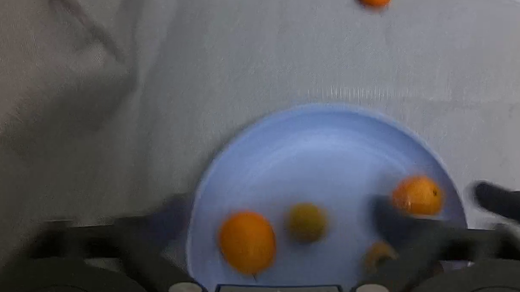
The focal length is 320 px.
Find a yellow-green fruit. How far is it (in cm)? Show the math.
Pixel: (307, 220)
Edges: (286, 223), (327, 223)
Apparent size = 327 - 286 = 41 px
True size ≈ 2.8 cm
Depth = focal length × true size / apparent size = 320 × 2.8 / 41 = 21.9 cm
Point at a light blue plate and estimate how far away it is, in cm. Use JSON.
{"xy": [324, 144], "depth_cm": 23.2}
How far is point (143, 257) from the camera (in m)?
0.071
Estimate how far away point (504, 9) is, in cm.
35.0
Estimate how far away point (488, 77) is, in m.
0.290
